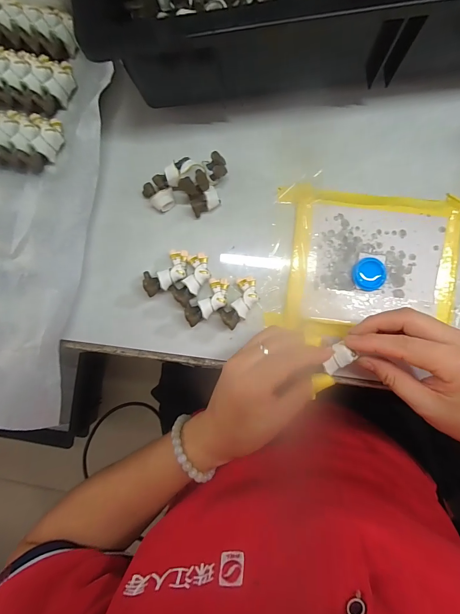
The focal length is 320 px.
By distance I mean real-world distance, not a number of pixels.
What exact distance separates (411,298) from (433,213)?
8.0cm

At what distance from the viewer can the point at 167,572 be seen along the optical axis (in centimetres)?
21.5

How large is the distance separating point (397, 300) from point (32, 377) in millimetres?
329

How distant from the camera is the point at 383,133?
0.967 feet

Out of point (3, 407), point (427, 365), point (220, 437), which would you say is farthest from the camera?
point (3, 407)

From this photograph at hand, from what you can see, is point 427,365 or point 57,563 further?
point 57,563

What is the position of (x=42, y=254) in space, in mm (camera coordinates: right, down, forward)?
(-166, -48, 290)

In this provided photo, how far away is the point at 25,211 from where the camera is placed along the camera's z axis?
0.29 metres

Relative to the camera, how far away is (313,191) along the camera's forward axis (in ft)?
0.97

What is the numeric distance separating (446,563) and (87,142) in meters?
0.45

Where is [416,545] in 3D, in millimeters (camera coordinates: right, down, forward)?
(140, 178, 237)

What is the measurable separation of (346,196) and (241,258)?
114 millimetres

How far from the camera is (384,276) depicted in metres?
0.29

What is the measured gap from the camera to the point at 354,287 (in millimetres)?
290

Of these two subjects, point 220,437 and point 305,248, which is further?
point 305,248

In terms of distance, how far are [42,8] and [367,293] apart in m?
0.39

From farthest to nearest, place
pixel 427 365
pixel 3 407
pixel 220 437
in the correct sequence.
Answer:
pixel 3 407, pixel 220 437, pixel 427 365

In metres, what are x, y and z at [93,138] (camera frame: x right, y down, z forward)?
(-0.122, -0.152, 0.291)

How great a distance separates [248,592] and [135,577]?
0.08m

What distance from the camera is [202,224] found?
30.6 cm

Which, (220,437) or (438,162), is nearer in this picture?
(220,437)

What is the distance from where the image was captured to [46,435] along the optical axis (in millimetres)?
915

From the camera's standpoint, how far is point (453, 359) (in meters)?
0.21
